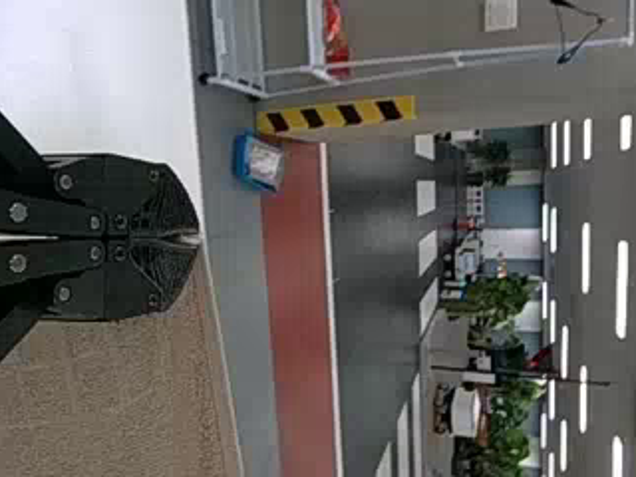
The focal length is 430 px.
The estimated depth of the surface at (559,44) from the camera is 1430 millimeters.
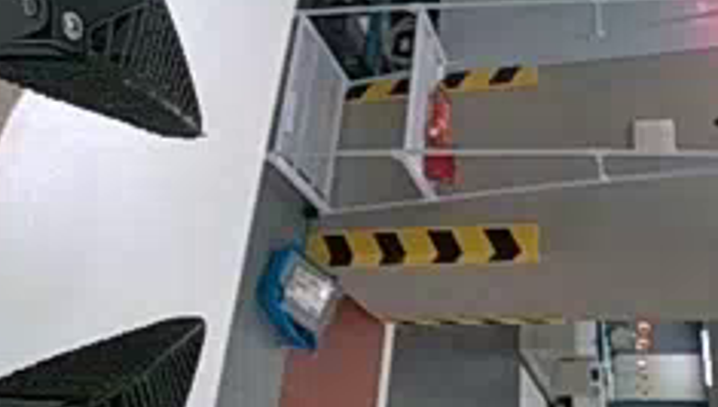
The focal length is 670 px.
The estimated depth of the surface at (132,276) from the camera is 395 millimeters.
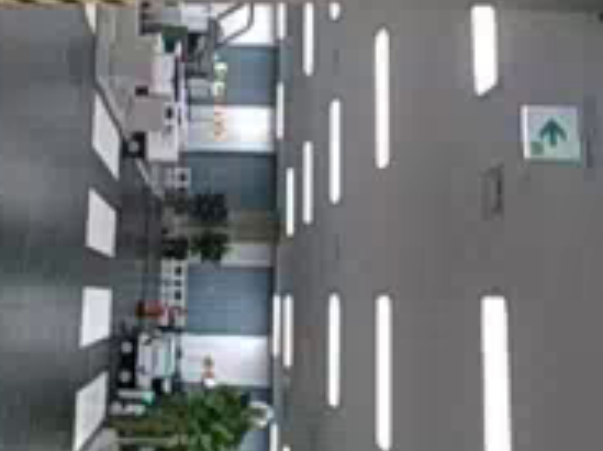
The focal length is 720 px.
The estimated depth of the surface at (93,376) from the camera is 7165 millimeters.
